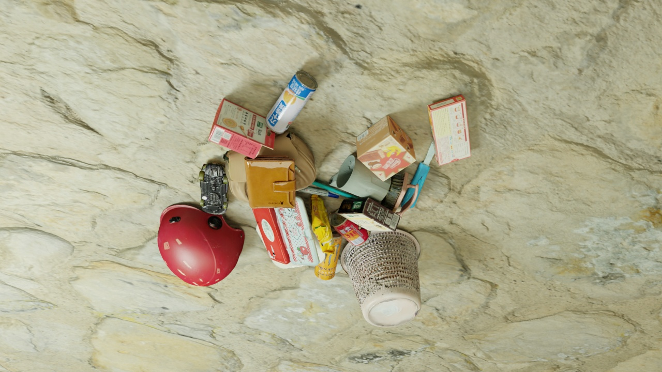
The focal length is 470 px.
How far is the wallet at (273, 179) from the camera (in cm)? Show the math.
Opposite edges: (246, 183), (296, 183)
Real size ≈ 10.8 cm
Apparent size = 296 − 246 = 50 px
Depth = focal length × real size / apparent size = 470 × 10.8 / 50 = 101.5 cm
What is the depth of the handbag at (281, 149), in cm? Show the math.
Opposite edges: (227, 177), (314, 156)
Real size ≈ 20.3 cm
Apparent size = √((314 − 227)² + (177 − 156)²) = 89 px
Depth = focal length × real size / apparent size = 470 × 20.3 / 89 = 107.2 cm
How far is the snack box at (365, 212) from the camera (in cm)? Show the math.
Opposite edges: (343, 200), (396, 228)
Real size ≈ 14.4 cm
Apparent size = √((396 − 343)² + (228 − 200)²) = 60 px
Depth = focal length × real size / apparent size = 470 × 14.4 / 60 = 112.8 cm
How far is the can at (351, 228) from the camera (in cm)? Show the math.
Opposite edges: (330, 218), (366, 240)
Real size ≈ 11.0 cm
Apparent size = √((366 − 330)² + (240 − 218)²) = 42 px
Depth = focal length × real size / apparent size = 470 × 11.0 / 42 = 123.1 cm
